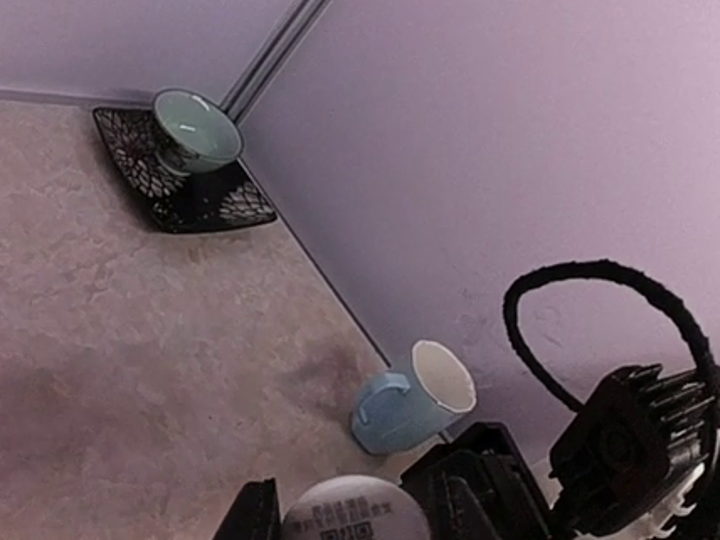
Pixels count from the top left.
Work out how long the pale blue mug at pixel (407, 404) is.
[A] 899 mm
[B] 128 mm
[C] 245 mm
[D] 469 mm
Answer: B
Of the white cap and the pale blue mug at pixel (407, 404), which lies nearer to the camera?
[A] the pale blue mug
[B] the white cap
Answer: B
